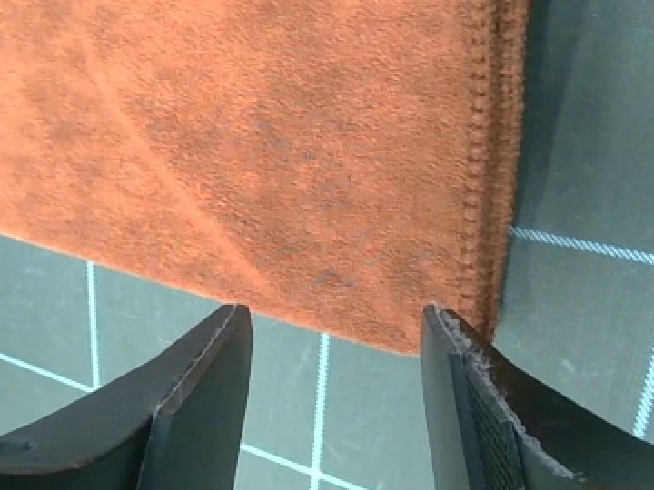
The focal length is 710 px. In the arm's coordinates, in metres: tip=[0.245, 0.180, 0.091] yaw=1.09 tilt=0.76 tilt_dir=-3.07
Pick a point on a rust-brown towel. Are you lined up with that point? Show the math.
Rust-brown towel: pixel (204, 49)
Going straight down, the gripper lands at: (439, 251)
Error right in the picture ≈ -0.078 m
Error up in the picture ≈ 0.056 m
Picture right, in the arm's axes = (cos(yaw), sin(yaw)) = (cos(1.09), sin(1.09)) = (0.462, 0.887)
Picture up, in the arm's axes = (-sin(yaw), cos(yaw)) = (-0.887, 0.462)
Move = error right * picture right + error up * picture up = -0.078 * (0.462, 0.887) + 0.056 * (-0.887, 0.462) = (-0.086, -0.043) m
New position = tip + move = (0.245, 0.180) + (-0.086, -0.043) = (0.159, 0.137) m
Distance to move = sqrt((-0.086)^2 + (-0.043)^2) = 0.096 m
Lined up (within 0.02 m)? 0.096 >= 0.02, so no
